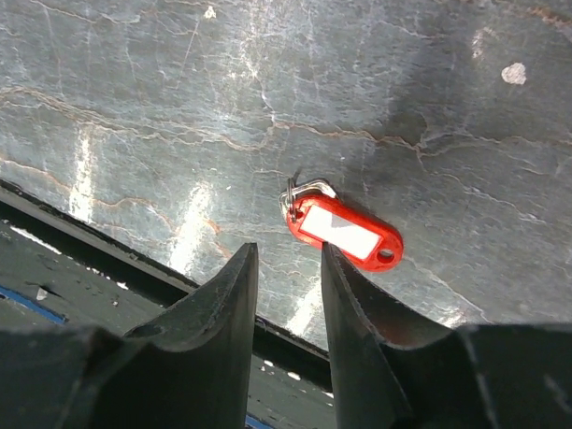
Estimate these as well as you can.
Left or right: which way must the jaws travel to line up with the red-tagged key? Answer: Right.
